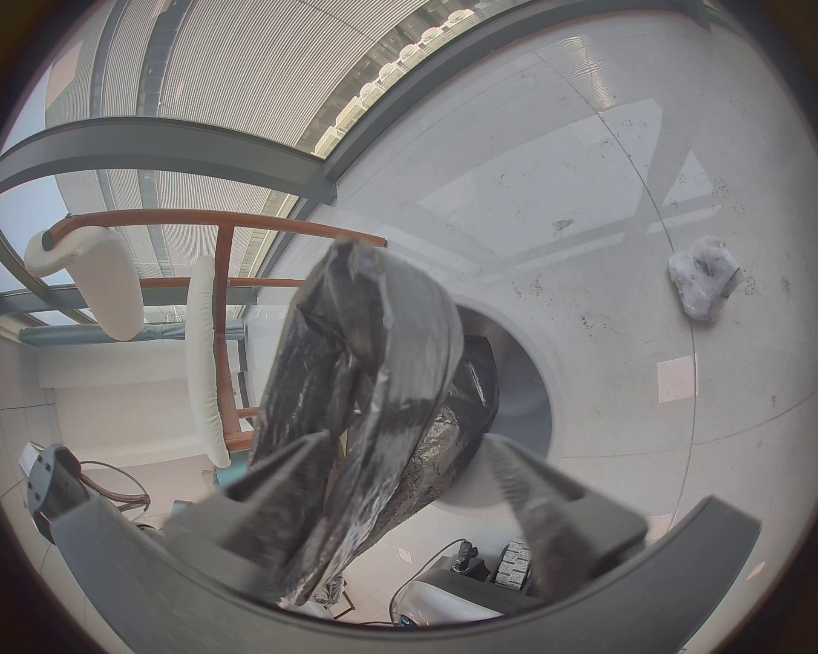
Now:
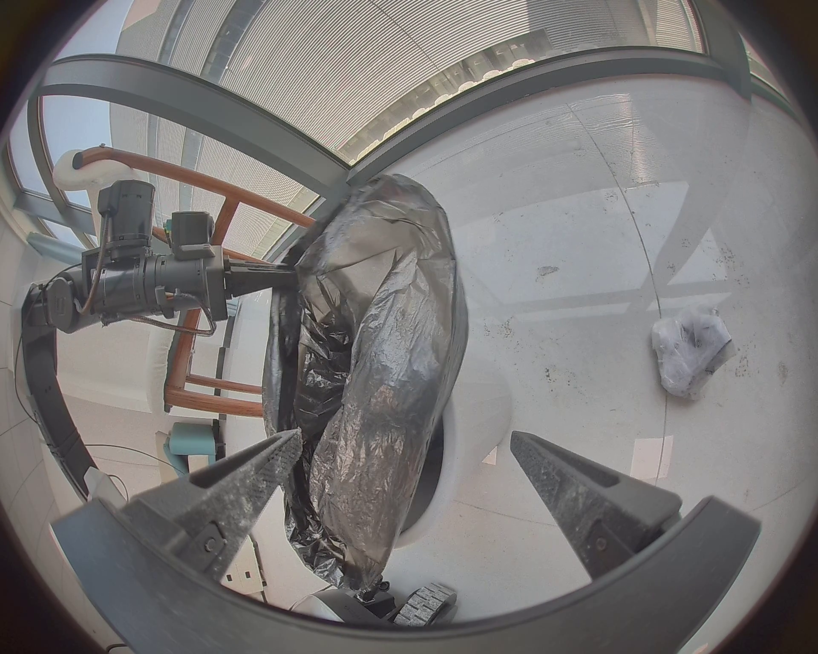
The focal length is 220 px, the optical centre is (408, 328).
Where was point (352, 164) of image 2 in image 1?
[324, 157]
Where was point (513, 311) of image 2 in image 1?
[538, 269]
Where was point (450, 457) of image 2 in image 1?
[561, 416]
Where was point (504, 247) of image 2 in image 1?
[514, 208]
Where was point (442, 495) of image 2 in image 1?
[559, 449]
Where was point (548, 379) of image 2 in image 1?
[585, 325]
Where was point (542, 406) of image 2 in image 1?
[585, 352]
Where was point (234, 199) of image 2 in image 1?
[226, 224]
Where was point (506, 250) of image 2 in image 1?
[517, 211]
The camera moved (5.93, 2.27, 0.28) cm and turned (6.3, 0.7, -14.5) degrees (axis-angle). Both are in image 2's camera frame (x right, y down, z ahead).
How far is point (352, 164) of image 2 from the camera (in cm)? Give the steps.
In image 1: (324, 157)
Lens distortion: too large to triangulate
Depth ~ 75.7 cm
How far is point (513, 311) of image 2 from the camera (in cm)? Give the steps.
In image 1: (538, 269)
Lens distortion: too large to triangulate
Depth ~ 34.0 cm
